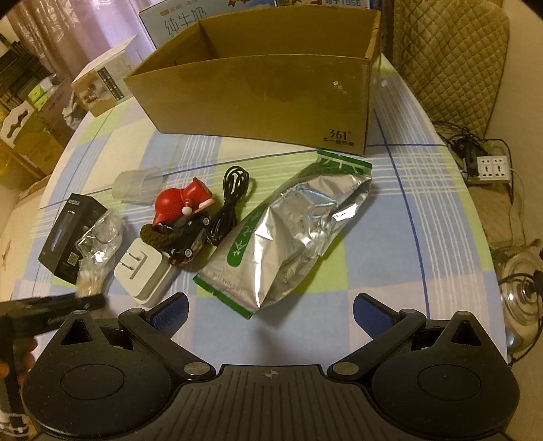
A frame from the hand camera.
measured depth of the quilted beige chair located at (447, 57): 0.433 m.
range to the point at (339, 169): 0.238 m.
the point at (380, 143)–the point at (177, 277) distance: 0.291 m.
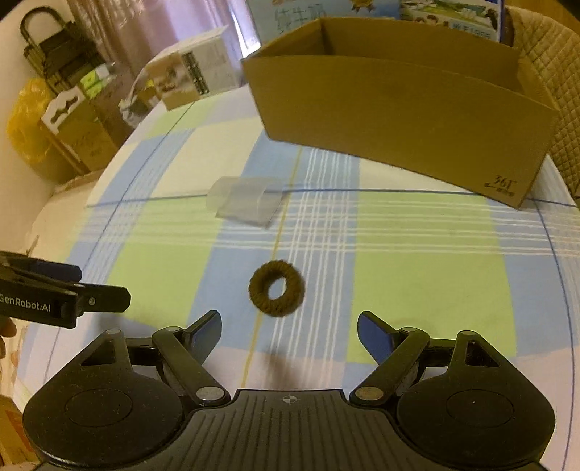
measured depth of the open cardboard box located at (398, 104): 0.213 m.
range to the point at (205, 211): 0.315 m.
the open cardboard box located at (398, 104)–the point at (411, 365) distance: 0.233 m.
